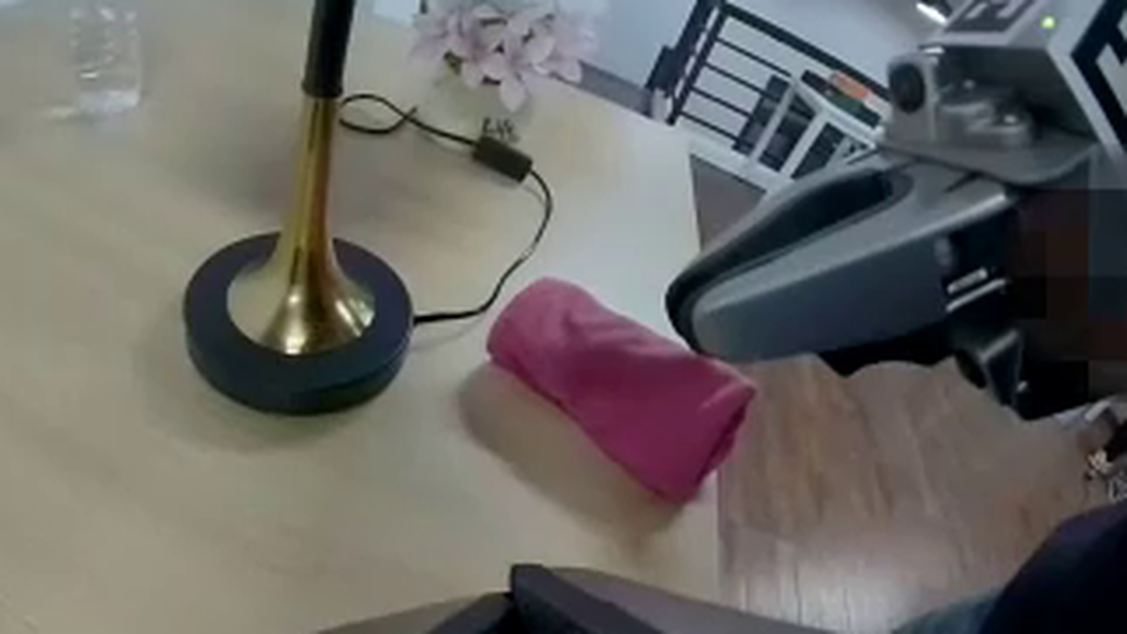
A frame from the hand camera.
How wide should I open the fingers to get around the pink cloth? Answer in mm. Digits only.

70

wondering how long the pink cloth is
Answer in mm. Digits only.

154

